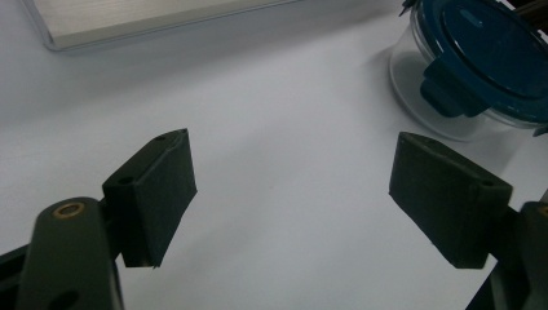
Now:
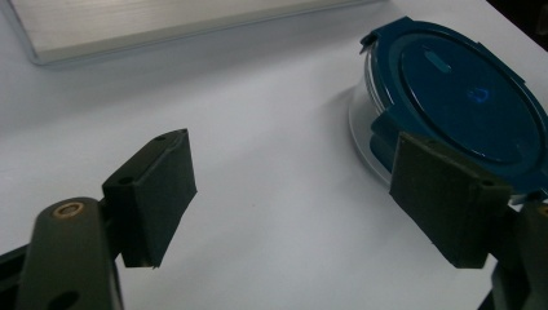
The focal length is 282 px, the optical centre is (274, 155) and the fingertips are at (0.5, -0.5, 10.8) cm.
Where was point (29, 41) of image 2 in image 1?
[44, 27]
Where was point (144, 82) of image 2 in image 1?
[157, 67]
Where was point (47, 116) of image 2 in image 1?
[65, 102]
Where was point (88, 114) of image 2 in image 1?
[104, 100]
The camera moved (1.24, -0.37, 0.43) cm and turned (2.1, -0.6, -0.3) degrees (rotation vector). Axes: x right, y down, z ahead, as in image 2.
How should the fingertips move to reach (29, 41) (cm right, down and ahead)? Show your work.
Match in image 1: (44, 27)
Lens distortion: small
Without the rotation = (44, 27) rotated by (-2.1, 0.6, 0.3) degrees = (53, 39)
Shift in x = 53 - 29 = 24 px
Pixels from centre = 53 - 274 = -221 px
Depth = (focal length · move right - pixels from centre · move ahead) / shift = (282 · 1.24 - (-221) · 0.43) / 24 = (349.68 - (-95.03)) / 24 = 444.71 / 24 = 18.5 cm
Right of the camera ≈ -16.3 cm
Down from the camera ≈ -7.5 cm
Offset = (right, down, depth) - fingertips = (-16.3, -7.5, 18.5) - (0.5, -0.5, 10.8) = (-16.8, -7.0, 7.7) cm
Is that point where the fingertips would close? no
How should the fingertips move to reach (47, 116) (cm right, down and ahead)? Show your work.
Match in image 1: (65, 102)
Lens distortion: small
Without the rotation = (65, 102) rotated by (-2.1, 0.6, 0.3) degrees = (71, 112)
Shift in x = 71 - 47 = 24 px
Pixels from centre = 71 - 274 = -203 px
Depth = (focal length · move right - pixels from centre · move ahead) / shift = (282 · 1.24 - (-203) · 0.43) / 24 = (349.68 - (-87.29)) / 24 = 436.97 / 24 = 18.2 cm
Right of the camera ≈ -14.9 cm
Down from the camera ≈ -2.5 cm
Offset = (right, down, depth) - fingertips = (-14.9, -2.5, 18.2) - (0.5, -0.5, 10.8) = (-15.4, -2.0, 7.4) cm
Is that point where the fingertips would close? no
